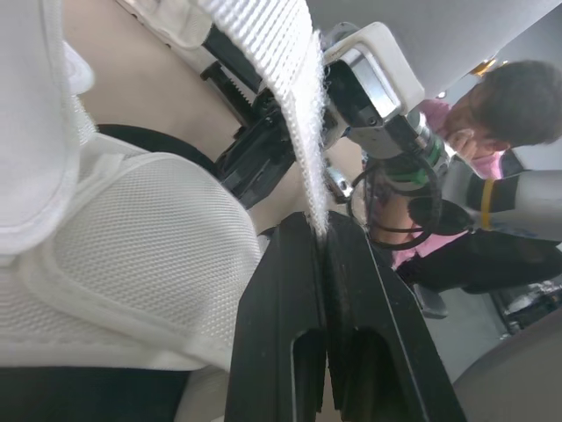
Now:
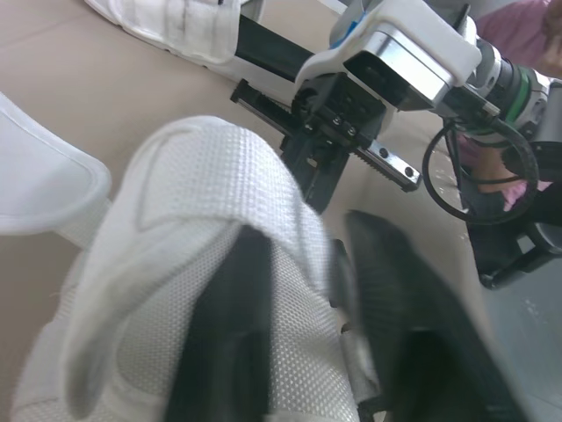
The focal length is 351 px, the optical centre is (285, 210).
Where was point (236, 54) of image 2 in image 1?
[203, 44]
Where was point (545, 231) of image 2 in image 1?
[420, 292]
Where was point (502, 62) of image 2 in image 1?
[425, 125]
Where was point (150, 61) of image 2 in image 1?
[114, 19]
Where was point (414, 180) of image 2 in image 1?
[346, 194]
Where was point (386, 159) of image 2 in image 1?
[328, 166]
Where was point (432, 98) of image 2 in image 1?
[383, 116]
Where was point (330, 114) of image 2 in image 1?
hidden
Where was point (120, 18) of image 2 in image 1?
out of view
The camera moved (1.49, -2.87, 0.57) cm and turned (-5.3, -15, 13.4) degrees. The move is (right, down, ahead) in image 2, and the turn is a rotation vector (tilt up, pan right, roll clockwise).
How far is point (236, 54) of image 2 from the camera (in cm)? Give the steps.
Same point in image 1: (203, 44)
Lens distortion: small
With the camera's turn undone = (203, 44) rotated by (5.3, 15, -13.4) degrees = (254, 24)
Shift in y = 24 − 54 = -30 px
Pixels from centre = 24 − 210 = -186 px
Depth = (focal length × move down − pixels from centre × move ahead) / shift = (351 × (-2.87) − (-186) × 0.57) / (-30) = (-1007.37 − (-106.02)) / (-30) = -901.35 / (-30) = 30.0 cm
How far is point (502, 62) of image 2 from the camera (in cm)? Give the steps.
Same point in image 1: (425, 125)
Lens distortion: small
With the camera's turn undone = (425, 125) rotated by (5.3, 15, -13.4) degrees = (519, 26)
Shift in y = 26 − 62 = -36 px
Pixels from centre = 26 − 210 = -184 px
Depth = (focal length × move down − pixels from centre × move ahead) / shift = (351 × (-2.87) − (-184) × 0.57) / (-36) = (-1007.37 − (-104.88)) / (-36) = -902.49 / (-36) = 25.1 cm
